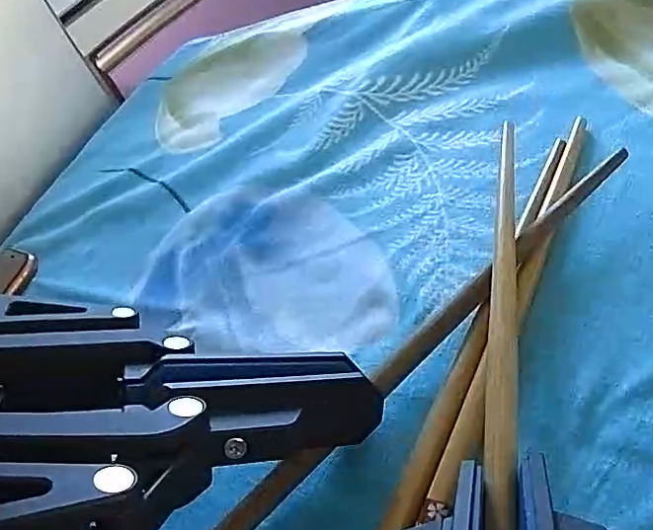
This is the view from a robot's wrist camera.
**Question:** checking depth order, the surface at x=593, y=291 or the surface at x=334, y=62 nearer the camera?
**Answer:** surface at x=593, y=291

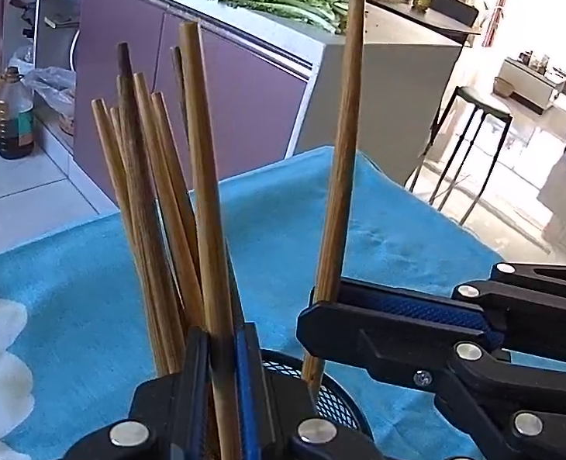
**Question:** checking depth order, the surface at x=452, y=411 or the surface at x=291, y=3 nearer the camera?
**Answer:** surface at x=452, y=411

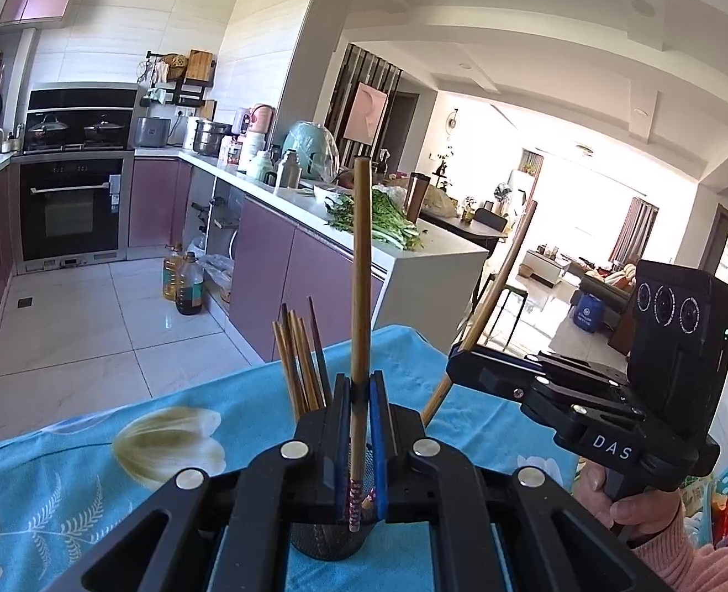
**Question:** checking depth order, the surface at x=604, y=74 or the surface at x=280, y=51 nearer the camera?
**Answer:** surface at x=280, y=51

